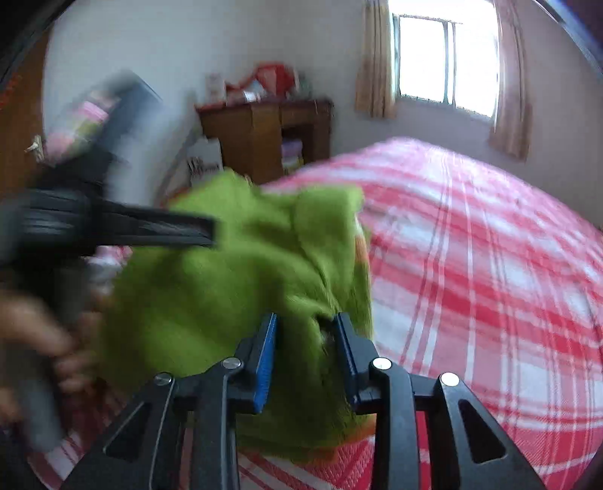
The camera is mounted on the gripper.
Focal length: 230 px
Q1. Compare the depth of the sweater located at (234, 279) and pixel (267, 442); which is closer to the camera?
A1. pixel (267, 442)

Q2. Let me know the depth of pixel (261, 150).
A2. 1.437 m

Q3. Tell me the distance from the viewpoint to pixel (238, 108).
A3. 1.231 m

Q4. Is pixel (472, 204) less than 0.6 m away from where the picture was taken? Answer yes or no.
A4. yes

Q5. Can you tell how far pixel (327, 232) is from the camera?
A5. 0.165 m

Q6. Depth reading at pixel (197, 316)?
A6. 0.119 m

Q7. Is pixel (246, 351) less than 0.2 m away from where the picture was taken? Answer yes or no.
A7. yes

